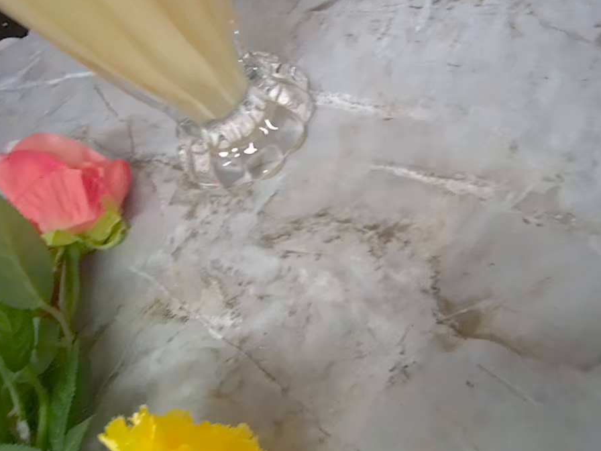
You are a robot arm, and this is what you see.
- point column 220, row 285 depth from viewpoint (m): 0.26
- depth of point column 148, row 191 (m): 0.32
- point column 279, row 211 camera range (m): 0.27
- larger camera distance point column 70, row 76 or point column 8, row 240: point column 70, row 76
